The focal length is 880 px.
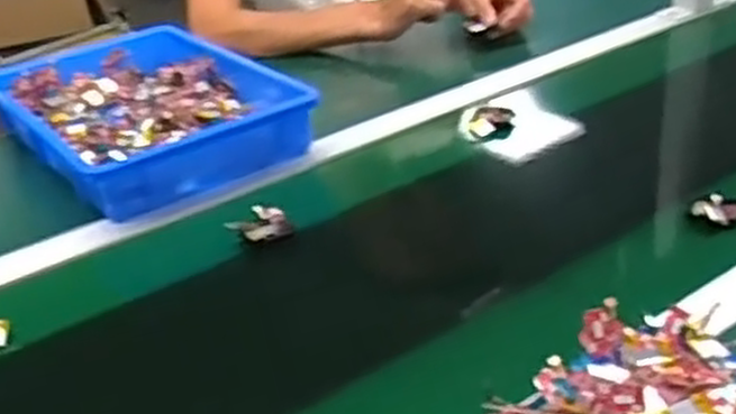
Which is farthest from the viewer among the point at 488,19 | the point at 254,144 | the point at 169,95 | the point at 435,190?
the point at 435,190

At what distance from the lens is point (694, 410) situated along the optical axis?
1.404 feet

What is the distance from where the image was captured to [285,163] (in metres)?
0.888

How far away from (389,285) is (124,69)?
0.551m

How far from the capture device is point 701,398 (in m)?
0.430

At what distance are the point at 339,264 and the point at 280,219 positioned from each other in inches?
26.52

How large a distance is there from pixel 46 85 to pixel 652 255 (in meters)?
0.895

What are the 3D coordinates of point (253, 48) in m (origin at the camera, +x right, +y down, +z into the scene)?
(-0.149, -0.206, 1.174)

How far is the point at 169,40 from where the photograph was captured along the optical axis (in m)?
1.101

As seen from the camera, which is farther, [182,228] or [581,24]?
[581,24]

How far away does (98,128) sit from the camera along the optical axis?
95.2 centimetres

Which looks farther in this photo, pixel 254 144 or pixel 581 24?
pixel 581 24

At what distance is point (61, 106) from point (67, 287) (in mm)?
353

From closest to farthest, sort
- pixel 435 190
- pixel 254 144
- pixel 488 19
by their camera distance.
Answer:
pixel 254 144 < pixel 488 19 < pixel 435 190

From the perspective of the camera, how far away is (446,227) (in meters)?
1.433

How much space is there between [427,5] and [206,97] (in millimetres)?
289

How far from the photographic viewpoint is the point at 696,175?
4.324 feet

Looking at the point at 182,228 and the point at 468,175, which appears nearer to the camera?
the point at 182,228

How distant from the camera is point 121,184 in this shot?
0.804m

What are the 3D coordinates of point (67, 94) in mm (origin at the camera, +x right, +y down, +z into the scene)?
(-346, -129, 1051)

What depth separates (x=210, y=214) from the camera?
0.784 meters

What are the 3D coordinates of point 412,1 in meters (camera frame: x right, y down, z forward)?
(0.055, -0.247, 1.073)

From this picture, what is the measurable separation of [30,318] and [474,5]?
67.3 cm
